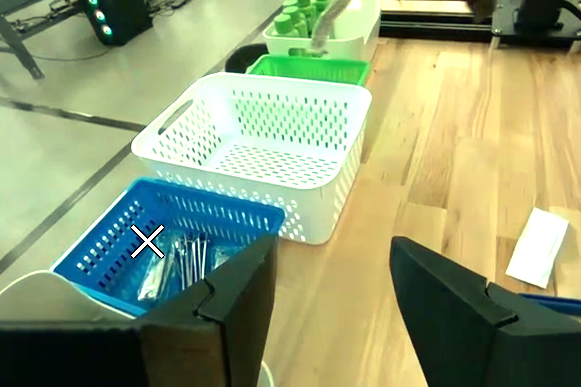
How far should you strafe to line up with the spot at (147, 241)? left: 16.1 cm
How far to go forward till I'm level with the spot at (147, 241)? 20.0 cm
